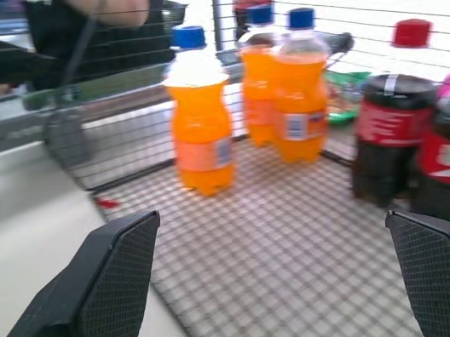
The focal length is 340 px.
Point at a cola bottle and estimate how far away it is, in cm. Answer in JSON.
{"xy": [400, 98], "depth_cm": 26.1}
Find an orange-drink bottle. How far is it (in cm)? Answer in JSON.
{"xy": [195, 81], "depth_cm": 29.8}
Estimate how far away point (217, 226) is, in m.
0.318
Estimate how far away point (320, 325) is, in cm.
22.9
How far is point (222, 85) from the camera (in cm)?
31.2
